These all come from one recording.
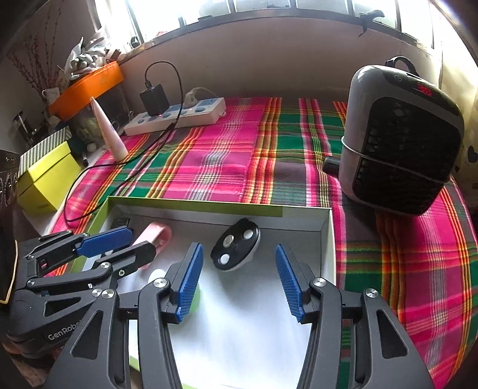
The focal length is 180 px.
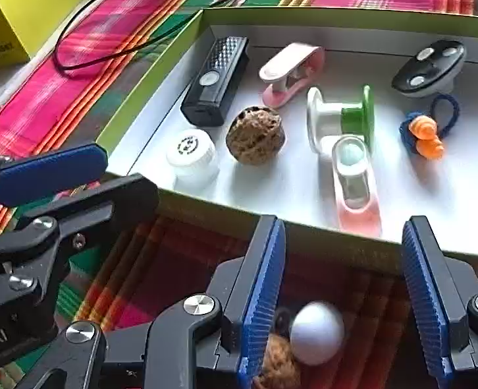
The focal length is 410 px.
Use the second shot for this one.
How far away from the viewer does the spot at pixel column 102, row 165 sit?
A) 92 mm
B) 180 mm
B
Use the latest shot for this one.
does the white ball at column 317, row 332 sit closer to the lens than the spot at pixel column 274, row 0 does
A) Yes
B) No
A
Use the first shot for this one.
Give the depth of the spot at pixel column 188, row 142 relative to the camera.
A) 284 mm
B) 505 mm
A
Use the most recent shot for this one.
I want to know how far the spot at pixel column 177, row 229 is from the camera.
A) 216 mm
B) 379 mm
A
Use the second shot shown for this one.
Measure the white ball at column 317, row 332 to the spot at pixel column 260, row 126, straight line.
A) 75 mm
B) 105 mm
B
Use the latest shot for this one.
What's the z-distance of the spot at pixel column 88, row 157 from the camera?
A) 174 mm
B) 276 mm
A
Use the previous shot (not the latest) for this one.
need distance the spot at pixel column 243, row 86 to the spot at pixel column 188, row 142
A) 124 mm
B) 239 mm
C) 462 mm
B
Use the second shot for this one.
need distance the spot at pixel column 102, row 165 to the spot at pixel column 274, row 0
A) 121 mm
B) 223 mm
B
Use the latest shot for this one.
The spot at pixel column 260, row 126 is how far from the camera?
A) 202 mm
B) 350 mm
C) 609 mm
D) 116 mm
A
